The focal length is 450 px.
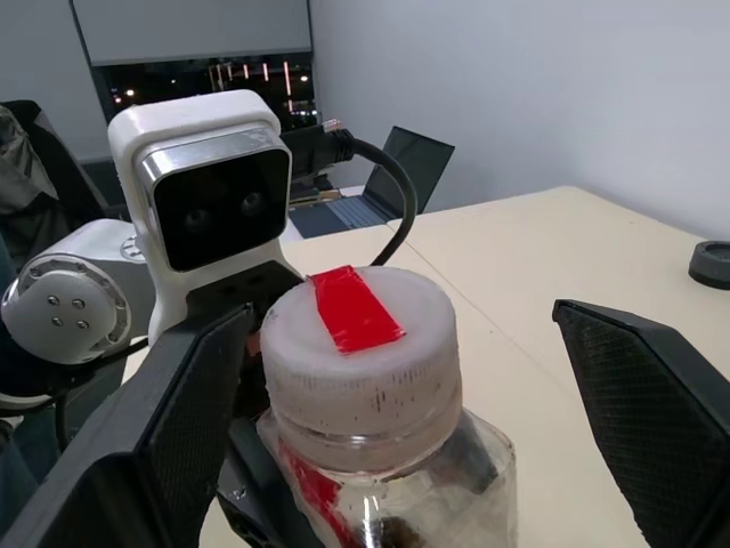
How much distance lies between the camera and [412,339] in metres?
0.085

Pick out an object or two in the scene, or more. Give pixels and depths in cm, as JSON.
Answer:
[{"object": "cap", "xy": [355, 344], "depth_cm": 8.5}]

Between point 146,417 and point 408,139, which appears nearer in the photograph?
point 146,417

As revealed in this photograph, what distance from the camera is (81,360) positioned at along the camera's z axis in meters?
0.225

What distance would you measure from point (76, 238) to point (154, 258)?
0.109 m

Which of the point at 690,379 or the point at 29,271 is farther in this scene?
the point at 29,271

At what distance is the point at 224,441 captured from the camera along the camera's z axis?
8.1 centimetres

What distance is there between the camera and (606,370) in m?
0.083

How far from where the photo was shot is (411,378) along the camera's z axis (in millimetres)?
82

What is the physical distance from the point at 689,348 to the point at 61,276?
0.227 meters

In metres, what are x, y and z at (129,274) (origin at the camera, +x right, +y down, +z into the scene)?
(-0.106, -0.002, 0.209)

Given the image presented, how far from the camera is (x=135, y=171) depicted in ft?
0.382

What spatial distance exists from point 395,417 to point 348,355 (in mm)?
14

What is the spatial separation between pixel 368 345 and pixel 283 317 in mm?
29

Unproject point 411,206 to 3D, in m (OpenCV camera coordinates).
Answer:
(0.023, -0.030, 0.187)

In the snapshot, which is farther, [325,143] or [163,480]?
[325,143]

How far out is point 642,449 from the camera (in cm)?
7.2

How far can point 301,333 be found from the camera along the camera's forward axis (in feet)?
0.306
